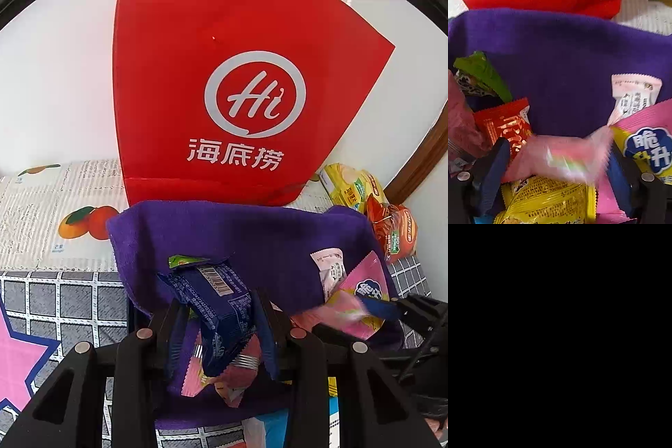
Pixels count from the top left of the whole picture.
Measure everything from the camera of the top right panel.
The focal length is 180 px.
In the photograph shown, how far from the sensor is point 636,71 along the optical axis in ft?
0.574

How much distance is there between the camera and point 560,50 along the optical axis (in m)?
0.190

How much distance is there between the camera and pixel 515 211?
10.6 cm

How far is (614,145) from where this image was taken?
10.8cm

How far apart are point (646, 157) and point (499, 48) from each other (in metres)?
0.194

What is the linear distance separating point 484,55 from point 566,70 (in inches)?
3.46

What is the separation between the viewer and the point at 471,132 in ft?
0.472

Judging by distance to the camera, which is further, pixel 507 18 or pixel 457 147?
pixel 507 18

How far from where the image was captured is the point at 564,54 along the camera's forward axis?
19.0cm

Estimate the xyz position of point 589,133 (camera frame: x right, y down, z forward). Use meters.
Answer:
(0.028, 0.021, 0.169)

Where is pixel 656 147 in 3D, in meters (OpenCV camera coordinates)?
(0.065, 0.025, 0.108)

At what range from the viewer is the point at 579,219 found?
0.132m

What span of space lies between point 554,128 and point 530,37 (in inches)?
4.18

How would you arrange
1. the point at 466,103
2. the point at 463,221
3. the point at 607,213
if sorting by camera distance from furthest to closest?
the point at 466,103 > the point at 607,213 > the point at 463,221

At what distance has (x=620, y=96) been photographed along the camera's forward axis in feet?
0.530

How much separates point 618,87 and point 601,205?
10.9 centimetres

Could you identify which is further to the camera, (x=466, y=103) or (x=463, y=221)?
(x=466, y=103)

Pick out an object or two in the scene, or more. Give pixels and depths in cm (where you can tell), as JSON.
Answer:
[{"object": "pink-and-yellow packet", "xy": [660, 144], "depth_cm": 10.8}, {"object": "purple cloth", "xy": [576, 59], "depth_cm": 18.8}, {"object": "pale pink packet", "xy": [561, 156]}]
